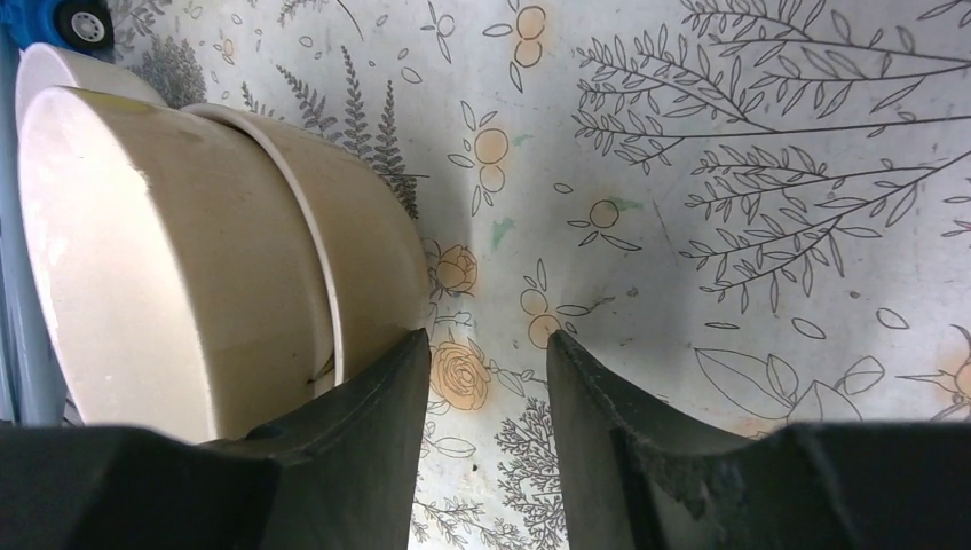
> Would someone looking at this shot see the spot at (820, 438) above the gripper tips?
no
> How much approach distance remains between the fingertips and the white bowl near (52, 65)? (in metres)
0.141
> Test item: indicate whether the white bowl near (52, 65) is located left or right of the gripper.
left
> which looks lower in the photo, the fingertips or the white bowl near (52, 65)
the fingertips
